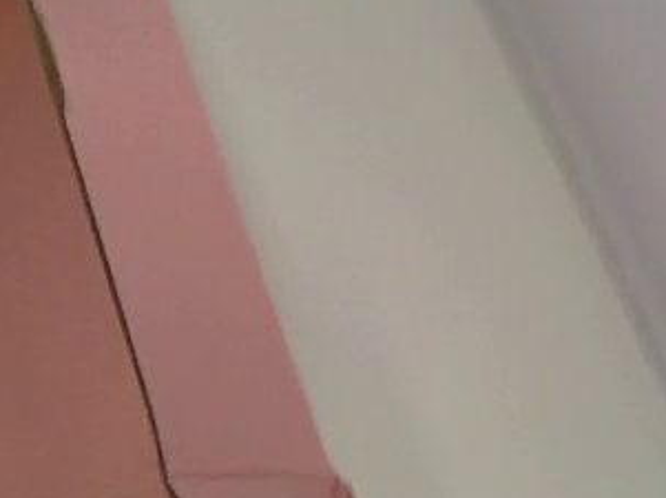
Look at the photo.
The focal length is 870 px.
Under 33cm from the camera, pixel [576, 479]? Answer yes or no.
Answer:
no
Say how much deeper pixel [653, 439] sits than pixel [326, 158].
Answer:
8.3cm
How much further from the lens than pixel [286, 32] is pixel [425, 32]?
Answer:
9.5cm
